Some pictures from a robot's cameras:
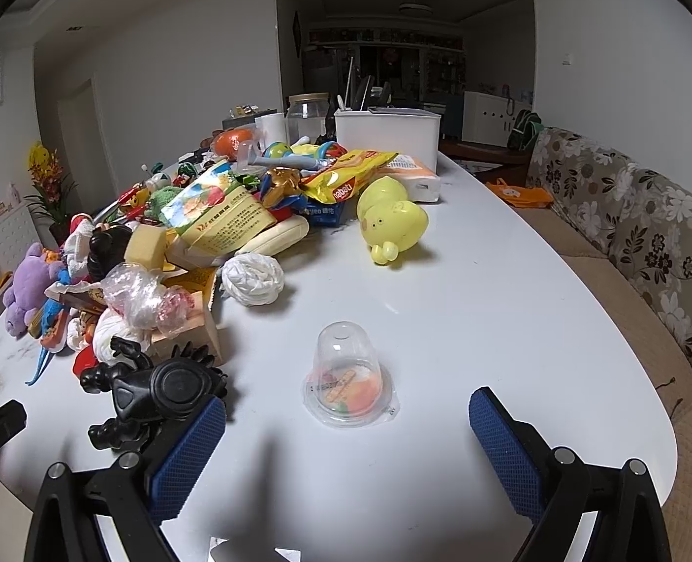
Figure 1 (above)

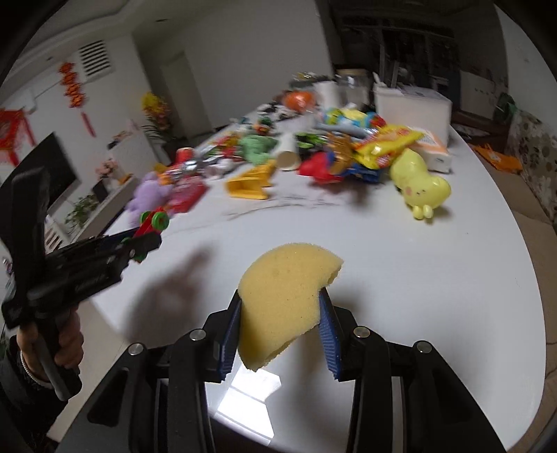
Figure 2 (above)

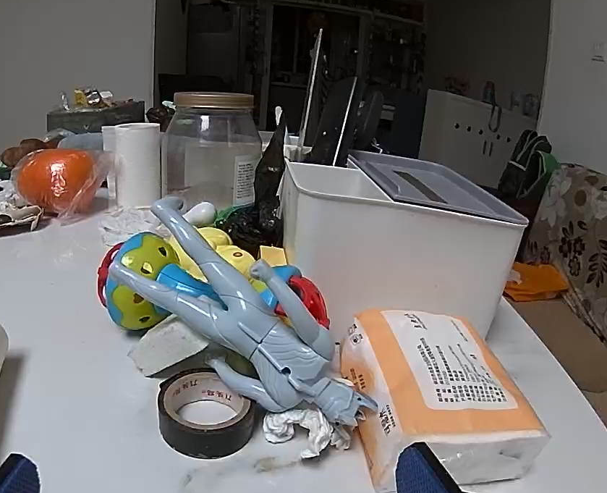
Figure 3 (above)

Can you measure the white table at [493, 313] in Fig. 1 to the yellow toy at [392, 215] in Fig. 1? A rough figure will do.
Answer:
About 10 cm
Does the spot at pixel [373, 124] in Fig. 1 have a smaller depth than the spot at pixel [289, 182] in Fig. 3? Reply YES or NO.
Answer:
NO
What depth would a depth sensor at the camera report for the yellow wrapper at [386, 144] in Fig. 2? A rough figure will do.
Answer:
About 24 cm
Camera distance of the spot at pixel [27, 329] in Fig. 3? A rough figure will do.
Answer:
About 26 cm
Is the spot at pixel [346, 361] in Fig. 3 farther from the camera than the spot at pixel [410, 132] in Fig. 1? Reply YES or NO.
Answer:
NO
